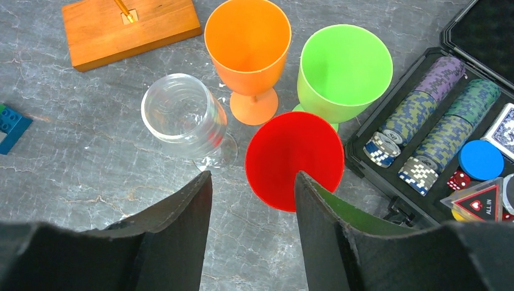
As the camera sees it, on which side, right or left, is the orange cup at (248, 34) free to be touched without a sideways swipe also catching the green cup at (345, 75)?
left

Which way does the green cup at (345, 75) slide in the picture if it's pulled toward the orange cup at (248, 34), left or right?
left

